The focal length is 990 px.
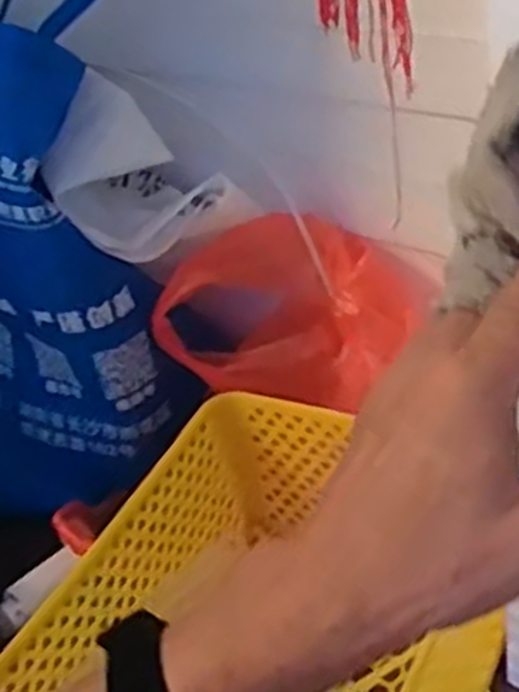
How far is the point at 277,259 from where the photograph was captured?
26.47 inches

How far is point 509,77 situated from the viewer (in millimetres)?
346

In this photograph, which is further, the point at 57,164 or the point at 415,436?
the point at 57,164

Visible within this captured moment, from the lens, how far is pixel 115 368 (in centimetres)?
67.8

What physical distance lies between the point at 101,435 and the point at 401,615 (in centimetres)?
43.1

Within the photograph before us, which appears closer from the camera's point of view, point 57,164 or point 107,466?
point 57,164

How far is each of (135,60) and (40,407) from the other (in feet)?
0.857

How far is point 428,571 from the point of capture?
12.72 inches

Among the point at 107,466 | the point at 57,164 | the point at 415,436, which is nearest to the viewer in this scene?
the point at 415,436

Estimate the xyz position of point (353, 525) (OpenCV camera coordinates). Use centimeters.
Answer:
(3.2, 5.9, 33.8)

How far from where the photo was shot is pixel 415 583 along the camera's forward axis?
12.76 inches

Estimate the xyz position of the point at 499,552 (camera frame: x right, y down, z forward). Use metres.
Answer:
(0.077, 0.065, 0.322)

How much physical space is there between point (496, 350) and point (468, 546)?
67mm

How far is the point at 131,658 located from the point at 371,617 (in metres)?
0.085

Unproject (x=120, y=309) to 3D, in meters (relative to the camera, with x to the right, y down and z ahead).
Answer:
(-0.091, -0.025, 0.655)

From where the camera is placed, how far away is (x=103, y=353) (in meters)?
0.668

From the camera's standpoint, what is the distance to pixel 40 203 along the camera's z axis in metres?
0.591

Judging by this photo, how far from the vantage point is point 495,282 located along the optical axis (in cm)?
37.6

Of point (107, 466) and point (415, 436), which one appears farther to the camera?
point (107, 466)

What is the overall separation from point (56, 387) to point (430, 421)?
0.431 metres

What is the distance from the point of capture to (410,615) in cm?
32.5

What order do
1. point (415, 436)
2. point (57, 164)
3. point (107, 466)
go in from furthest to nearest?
point (107, 466) → point (57, 164) → point (415, 436)
